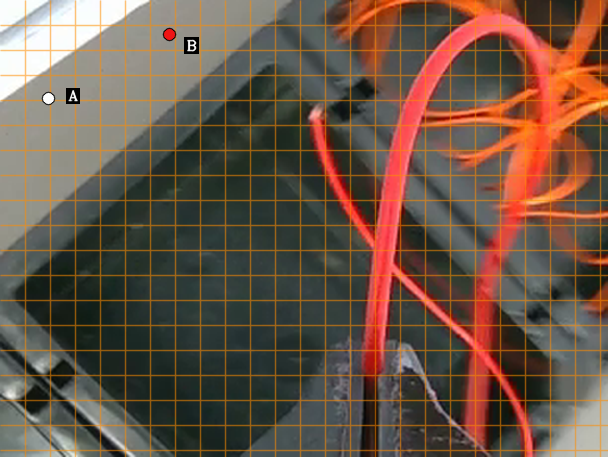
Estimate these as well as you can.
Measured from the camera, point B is 12 in away.
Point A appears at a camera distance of 12 in.
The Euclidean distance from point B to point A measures 2 in.
